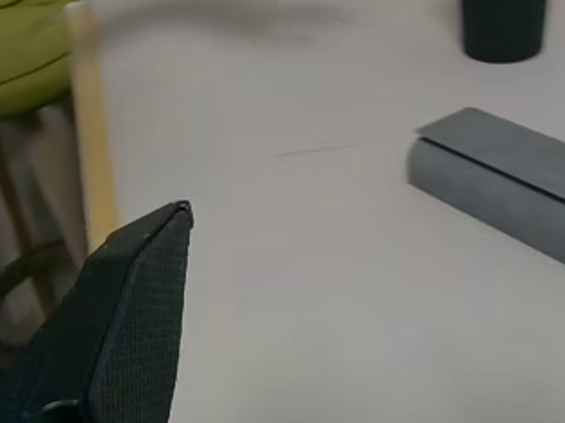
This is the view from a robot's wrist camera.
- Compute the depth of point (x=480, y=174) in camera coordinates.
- Around 34.7 cm.
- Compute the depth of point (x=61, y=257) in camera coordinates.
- Around 130.5 cm.
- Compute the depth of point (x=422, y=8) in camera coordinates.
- Around 61.9 cm.
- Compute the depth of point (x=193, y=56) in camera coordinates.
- Around 59.0 cm.
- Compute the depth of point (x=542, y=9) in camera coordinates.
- Around 48.4 cm.
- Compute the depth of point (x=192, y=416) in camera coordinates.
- Around 27.8 cm.
